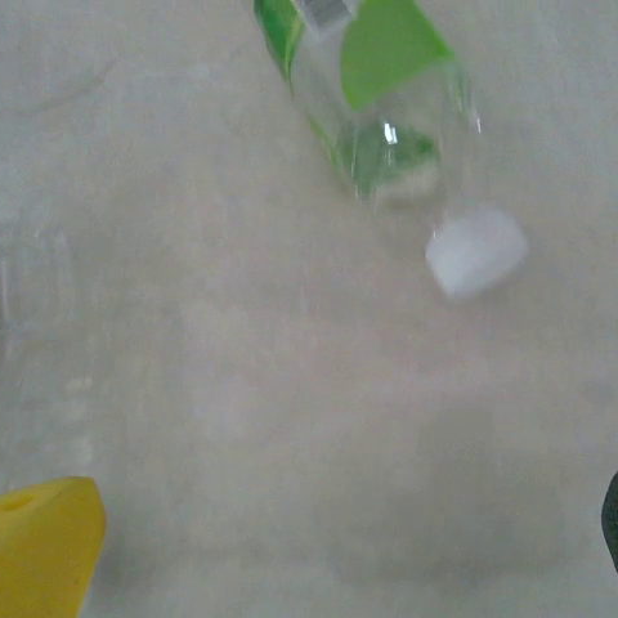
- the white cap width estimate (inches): 1.3
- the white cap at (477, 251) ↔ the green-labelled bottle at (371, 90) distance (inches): 2.5
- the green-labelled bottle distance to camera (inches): 6.6
